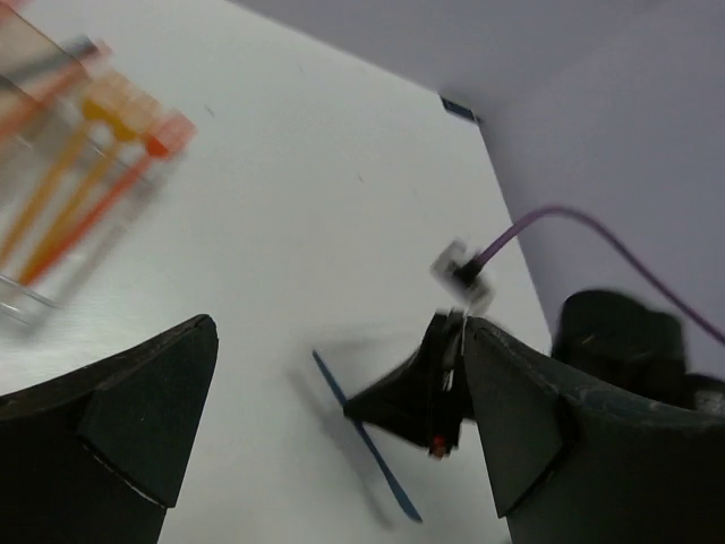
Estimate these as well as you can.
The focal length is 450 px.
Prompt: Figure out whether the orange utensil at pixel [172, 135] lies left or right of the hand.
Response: left

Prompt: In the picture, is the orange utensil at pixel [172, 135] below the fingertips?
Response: no

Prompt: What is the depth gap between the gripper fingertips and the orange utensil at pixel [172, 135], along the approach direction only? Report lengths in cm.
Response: 22.0 centimeters

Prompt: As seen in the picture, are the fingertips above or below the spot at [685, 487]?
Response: above

